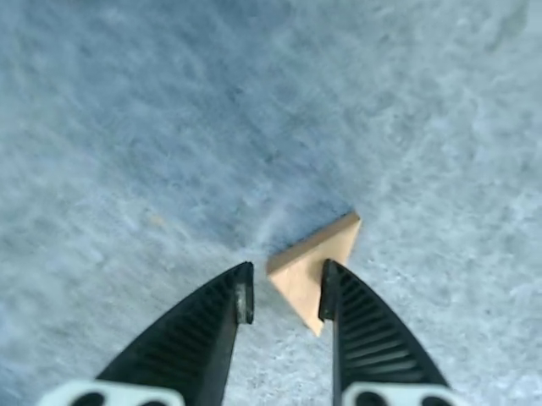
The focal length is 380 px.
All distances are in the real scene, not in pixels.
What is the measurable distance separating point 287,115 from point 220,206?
0.04 m

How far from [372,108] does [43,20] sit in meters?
0.09

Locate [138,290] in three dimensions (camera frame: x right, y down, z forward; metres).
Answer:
(-0.051, 0.031, 0.137)

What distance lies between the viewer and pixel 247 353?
147 mm

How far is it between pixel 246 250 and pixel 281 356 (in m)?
0.05

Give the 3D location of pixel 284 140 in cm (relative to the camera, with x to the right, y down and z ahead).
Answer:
(0.1, -1.8, 11.2)

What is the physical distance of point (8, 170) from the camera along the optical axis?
11.8cm

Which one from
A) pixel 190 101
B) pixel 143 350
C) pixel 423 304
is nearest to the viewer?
pixel 143 350

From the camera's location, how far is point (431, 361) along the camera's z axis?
8.4 centimetres

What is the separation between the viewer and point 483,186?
0.12 metres

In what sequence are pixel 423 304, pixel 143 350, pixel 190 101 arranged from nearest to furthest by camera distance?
pixel 143 350 < pixel 190 101 < pixel 423 304

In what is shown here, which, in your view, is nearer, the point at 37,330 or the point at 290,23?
the point at 290,23

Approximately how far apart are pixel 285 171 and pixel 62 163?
0.07 m

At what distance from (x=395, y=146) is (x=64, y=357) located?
0.481 ft

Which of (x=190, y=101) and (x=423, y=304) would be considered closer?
(x=190, y=101)

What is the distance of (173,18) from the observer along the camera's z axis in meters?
0.10

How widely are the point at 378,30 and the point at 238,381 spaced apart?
135 mm

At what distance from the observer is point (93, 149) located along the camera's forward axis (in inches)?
4.52

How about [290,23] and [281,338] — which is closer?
[290,23]

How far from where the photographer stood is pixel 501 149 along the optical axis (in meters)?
0.11

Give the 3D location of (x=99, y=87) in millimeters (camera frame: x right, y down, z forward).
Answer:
(-51, -32, 107)

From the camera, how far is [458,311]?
0.14 meters

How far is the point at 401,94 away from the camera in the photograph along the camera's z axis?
0.347ft
